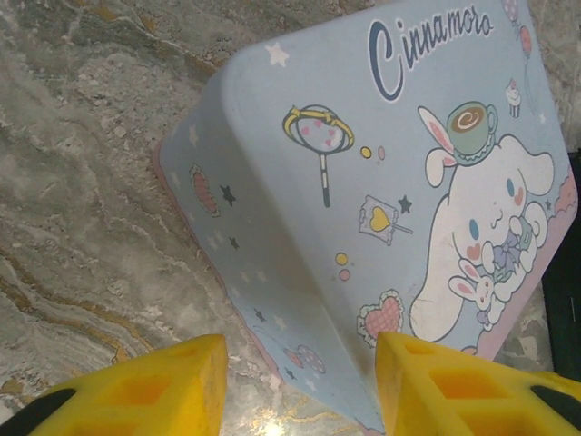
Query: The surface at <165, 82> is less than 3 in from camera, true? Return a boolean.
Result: false
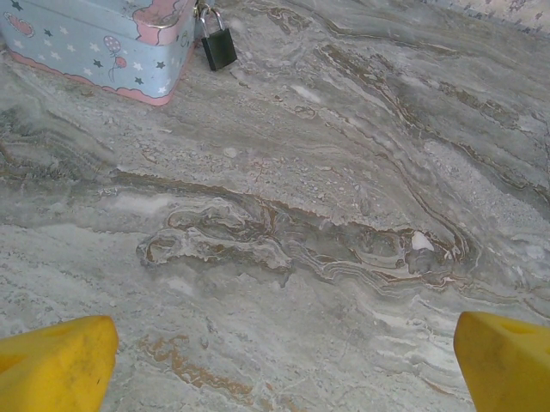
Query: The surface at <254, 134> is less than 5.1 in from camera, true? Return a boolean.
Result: false
